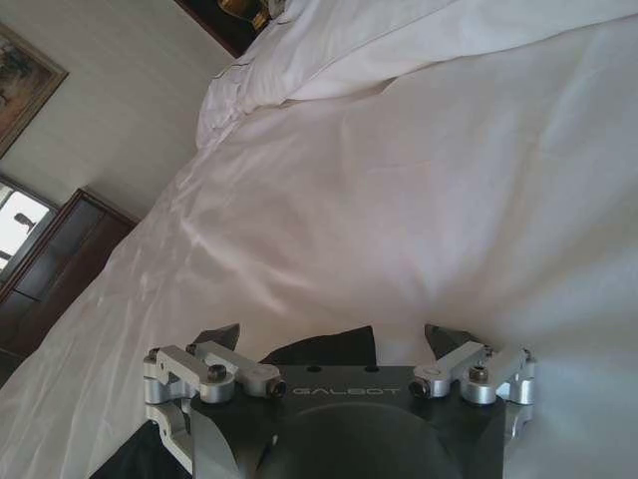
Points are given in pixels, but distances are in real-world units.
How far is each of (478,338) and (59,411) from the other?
24.19 inches

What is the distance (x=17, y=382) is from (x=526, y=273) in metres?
1.379

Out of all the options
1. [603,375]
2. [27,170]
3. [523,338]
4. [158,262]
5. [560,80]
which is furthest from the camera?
[27,170]

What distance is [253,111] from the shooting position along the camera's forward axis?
808 mm

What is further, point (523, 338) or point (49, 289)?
point (49, 289)

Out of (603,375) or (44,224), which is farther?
(44,224)

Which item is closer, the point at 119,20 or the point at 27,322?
the point at 27,322

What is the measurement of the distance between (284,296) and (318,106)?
28.4cm

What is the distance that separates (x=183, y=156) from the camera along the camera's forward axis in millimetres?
3178

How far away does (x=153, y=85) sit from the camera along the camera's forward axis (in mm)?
2998

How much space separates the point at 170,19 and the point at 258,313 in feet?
11.082

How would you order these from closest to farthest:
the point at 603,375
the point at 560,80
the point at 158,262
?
1. the point at 603,375
2. the point at 560,80
3. the point at 158,262

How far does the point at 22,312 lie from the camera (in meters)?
2.470

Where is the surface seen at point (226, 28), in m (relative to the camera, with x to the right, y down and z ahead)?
(-0.685, -1.672, 3.025)

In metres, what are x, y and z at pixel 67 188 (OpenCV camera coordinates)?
(-1.831, -0.404, 2.866)

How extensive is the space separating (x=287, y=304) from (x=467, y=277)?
0.442ft

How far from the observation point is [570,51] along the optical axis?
198mm

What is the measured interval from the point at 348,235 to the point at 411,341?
0.314 feet

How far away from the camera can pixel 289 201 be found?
0.359m

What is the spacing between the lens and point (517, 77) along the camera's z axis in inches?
8.51

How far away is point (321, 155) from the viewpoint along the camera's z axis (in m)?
0.363

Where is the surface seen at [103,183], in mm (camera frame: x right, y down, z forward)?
(-1614, -454, 2962)

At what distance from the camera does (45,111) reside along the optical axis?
273.1cm
